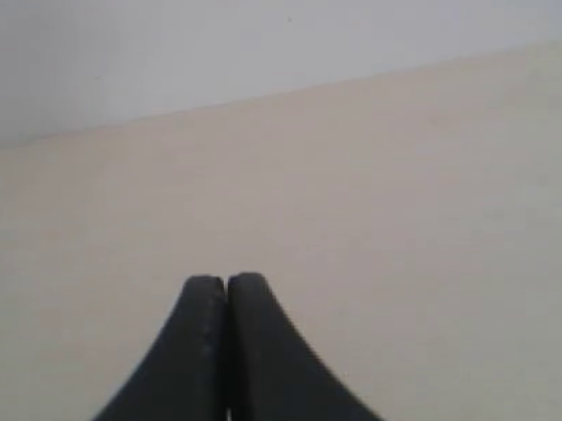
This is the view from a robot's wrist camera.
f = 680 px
distance camera to the spot at (409, 193) (centimetres): 54
distance camera to the spot at (195, 297) (centimetres): 11
distance camera to the spot at (348, 378) (centimetres): 40
distance camera to the spot at (55, 267) (centimetres): 53
distance camera to the spot at (142, 83) (centimetres): 68
distance camera to the spot at (406, 389) (centimetres): 39
the spot at (46, 167) z-depth (centimetres): 67
